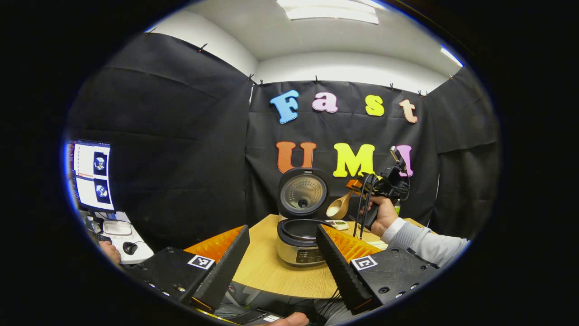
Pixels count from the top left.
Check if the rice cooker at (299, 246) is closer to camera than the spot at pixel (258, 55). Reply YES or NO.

YES

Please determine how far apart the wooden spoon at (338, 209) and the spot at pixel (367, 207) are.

Estimated: 0.139 m.

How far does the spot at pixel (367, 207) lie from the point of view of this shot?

The depth is 0.296 m.

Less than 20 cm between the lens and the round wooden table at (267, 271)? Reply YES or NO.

NO

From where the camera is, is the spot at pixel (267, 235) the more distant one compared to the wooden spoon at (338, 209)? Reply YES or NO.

YES

